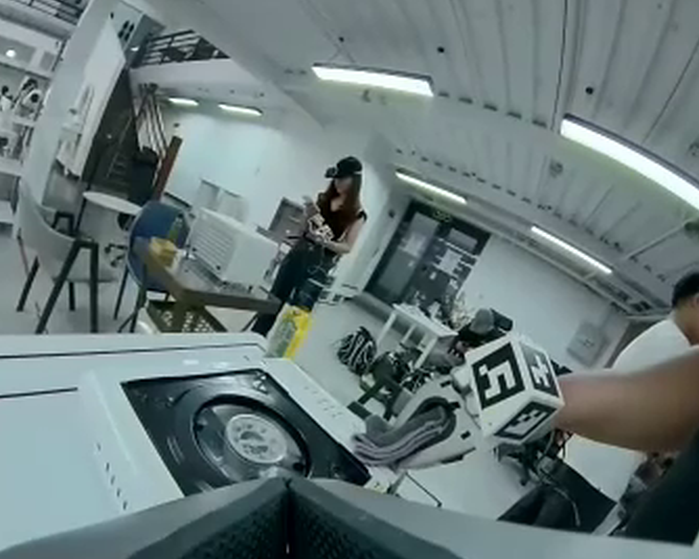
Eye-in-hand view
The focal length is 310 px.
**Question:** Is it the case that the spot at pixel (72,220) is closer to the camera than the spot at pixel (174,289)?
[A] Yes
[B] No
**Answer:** B

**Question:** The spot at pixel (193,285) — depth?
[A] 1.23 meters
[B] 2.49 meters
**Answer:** A

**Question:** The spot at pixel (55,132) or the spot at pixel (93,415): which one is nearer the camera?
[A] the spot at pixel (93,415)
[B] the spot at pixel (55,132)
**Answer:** A

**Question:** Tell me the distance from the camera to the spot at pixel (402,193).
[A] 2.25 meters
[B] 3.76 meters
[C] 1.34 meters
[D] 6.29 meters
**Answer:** D

